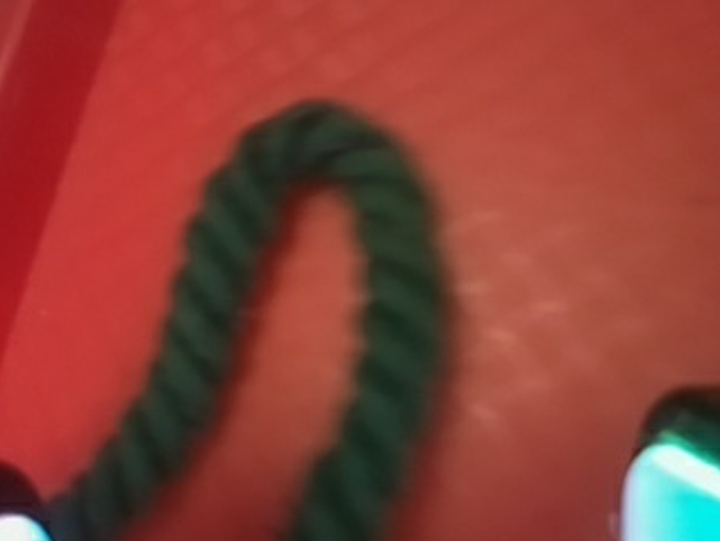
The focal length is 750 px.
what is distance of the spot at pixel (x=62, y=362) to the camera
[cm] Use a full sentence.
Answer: The z-distance from the camera to the spot at pixel (x=62, y=362) is 12.7 cm.
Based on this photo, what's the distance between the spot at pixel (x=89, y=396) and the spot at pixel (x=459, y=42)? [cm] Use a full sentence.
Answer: The estimated distance from the spot at pixel (x=459, y=42) to the spot at pixel (x=89, y=396) is 8.6 cm.
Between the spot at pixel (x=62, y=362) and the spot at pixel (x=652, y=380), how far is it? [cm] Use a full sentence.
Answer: Taking depth into account, the spot at pixel (x=652, y=380) and the spot at pixel (x=62, y=362) are 9.5 cm apart.
